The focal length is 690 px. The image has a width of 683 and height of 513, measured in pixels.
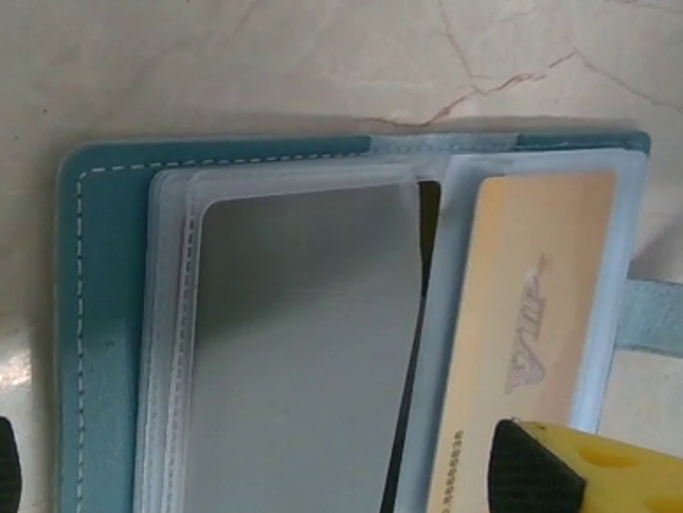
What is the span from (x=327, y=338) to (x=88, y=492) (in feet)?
0.15

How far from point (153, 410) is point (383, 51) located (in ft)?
0.24

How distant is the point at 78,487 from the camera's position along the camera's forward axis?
10.6 cm

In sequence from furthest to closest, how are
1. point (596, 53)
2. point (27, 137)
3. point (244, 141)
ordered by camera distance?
point (596, 53)
point (244, 141)
point (27, 137)

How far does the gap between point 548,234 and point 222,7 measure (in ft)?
0.30

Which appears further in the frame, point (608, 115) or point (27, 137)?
point (608, 115)

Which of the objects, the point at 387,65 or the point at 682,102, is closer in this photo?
the point at 387,65

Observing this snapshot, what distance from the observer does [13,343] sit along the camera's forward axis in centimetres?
9.6

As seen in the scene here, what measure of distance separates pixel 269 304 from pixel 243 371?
0.01 metres

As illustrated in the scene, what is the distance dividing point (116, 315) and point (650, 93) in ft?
0.52

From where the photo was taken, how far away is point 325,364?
5.01 inches

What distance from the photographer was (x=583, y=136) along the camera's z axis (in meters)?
0.18

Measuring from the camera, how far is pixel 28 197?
9.1 centimetres

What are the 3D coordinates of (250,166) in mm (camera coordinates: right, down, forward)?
(-15, -15, 111)

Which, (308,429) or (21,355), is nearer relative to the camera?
(21,355)

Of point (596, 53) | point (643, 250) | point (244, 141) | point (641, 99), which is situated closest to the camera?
point (244, 141)

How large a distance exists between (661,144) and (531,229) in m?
0.07

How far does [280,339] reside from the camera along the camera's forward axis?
11.9 cm

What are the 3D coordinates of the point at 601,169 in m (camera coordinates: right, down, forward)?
(0.061, -0.021, 0.170)

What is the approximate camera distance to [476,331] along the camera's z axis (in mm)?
152

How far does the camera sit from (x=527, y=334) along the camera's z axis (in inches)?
6.55

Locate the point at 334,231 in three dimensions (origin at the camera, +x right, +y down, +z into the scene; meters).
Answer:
(-0.001, -0.004, 0.120)

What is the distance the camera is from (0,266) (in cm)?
9.1
